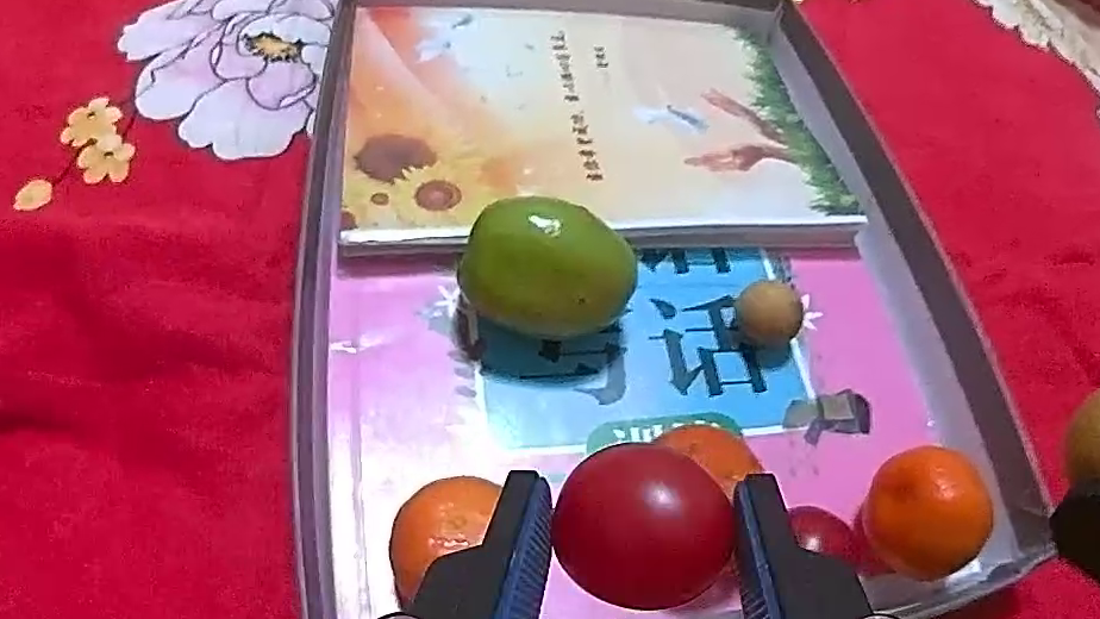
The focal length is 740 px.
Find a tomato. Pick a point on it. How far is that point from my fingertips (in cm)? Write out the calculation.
Where the fingertips would meet: at (647, 496), depth ≈ 13.1 cm
Tomato: at (647, 526), depth ≈ 11.1 cm
Ahead = object depth - fingertip depth = 11.1 - 13.1 = -2.0 cm
Right of the fingertips ≈ 0.0 cm
Down from the fingertips ≈ 0.0 cm
Distance = √(ahead² + right² + down²) = √((-2.0)² + 0.0² + 0.0²) = 2.0 cm
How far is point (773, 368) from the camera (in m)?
0.254
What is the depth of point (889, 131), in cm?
35.1
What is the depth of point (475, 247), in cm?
21.0
